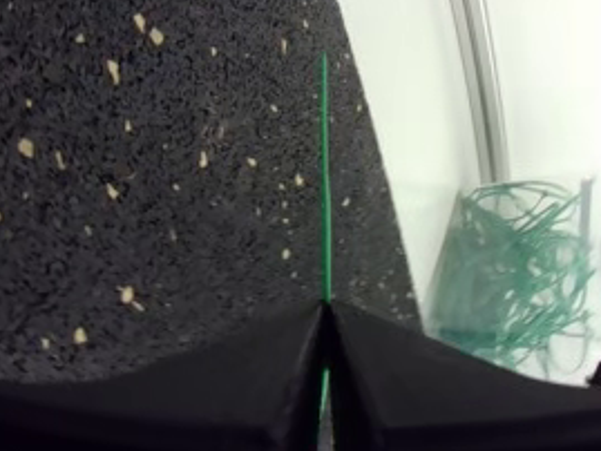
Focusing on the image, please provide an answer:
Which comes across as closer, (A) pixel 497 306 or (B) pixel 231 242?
(B) pixel 231 242

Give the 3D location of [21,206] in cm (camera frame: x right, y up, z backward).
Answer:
(-7.4, 0.4, -12.1)

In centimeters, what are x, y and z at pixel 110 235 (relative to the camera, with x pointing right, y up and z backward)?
(-5.8, -0.4, -14.9)

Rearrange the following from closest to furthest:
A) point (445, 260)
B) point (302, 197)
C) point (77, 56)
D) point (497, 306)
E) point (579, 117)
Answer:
point (77, 56)
point (302, 197)
point (497, 306)
point (445, 260)
point (579, 117)

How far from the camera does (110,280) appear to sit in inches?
5.86

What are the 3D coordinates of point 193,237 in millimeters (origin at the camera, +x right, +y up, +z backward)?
(-39, -5, -182)

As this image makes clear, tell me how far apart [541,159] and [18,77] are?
73.6 cm

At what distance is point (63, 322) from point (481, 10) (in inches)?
23.69

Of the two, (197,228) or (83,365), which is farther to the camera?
(197,228)

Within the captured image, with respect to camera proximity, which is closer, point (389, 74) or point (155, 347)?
point (155, 347)

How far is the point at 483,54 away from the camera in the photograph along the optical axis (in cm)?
60.3

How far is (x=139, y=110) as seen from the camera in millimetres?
156

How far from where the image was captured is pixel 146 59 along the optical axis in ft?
0.510

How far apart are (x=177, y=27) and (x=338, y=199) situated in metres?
0.143

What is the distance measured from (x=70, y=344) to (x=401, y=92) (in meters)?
0.341

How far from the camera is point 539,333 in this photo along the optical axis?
1.278 ft

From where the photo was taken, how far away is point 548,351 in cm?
38.8

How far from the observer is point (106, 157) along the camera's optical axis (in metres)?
0.145

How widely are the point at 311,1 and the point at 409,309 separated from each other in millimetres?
258

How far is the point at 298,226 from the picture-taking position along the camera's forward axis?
24.6cm

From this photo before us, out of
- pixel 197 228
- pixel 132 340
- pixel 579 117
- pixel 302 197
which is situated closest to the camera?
pixel 132 340

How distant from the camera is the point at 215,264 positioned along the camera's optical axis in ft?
0.633

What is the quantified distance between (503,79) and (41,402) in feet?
2.343
